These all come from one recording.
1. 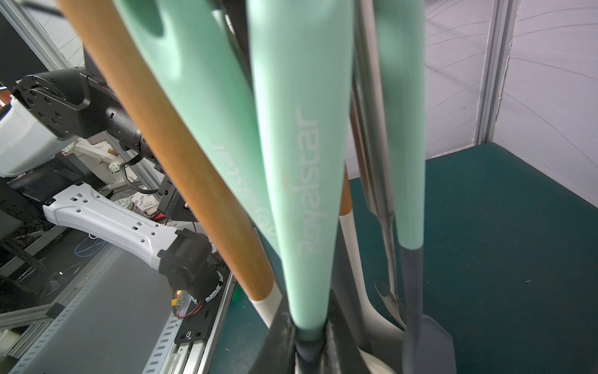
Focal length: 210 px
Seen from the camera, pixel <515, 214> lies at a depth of 16.6 inches.
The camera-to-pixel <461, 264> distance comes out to 15.0 inches.
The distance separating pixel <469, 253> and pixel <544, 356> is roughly 5.8 inches.
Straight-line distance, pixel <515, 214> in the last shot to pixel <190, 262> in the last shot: 25.2 inches.
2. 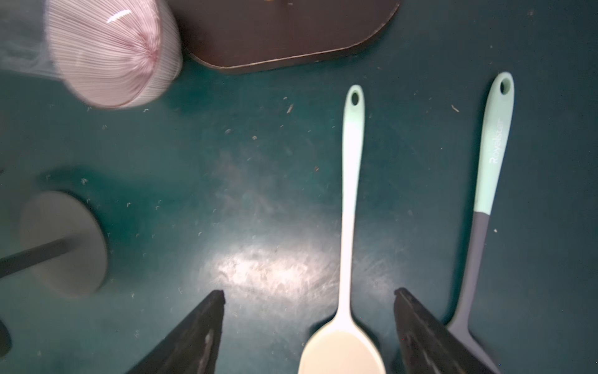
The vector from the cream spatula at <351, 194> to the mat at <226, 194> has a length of 5.4 inches.
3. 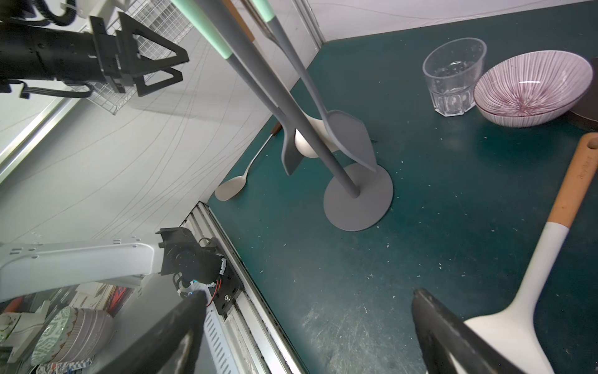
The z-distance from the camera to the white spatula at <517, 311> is 8.8 inches.
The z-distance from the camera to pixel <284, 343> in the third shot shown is 13.6 inches.
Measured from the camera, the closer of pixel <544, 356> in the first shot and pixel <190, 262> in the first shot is pixel <544, 356> in the first shot.
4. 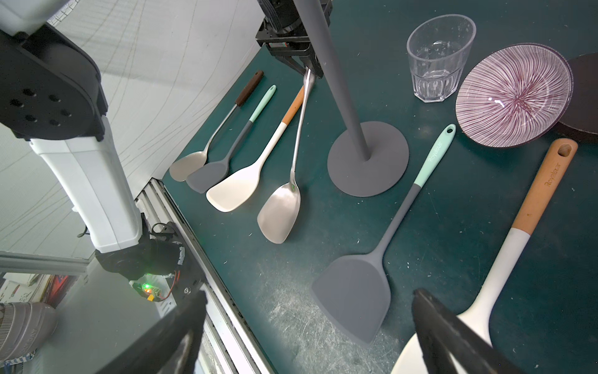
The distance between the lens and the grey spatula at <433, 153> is 12.6 inches.
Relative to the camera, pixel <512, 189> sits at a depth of 10.7 inches.
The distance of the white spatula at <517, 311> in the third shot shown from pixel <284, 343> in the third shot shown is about 12.3 inches.
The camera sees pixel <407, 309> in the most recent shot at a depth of 10.7 inches.
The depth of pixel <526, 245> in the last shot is 9.7 inches.
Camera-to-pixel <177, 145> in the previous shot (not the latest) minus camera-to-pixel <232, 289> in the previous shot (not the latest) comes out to 7.8 inches.
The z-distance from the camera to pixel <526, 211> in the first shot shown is 16.6 inches.
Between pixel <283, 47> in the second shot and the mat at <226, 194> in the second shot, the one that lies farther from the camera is the mat at <226, 194> in the second shot.
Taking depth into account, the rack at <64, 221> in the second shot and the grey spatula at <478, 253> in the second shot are 19.2 inches apart.
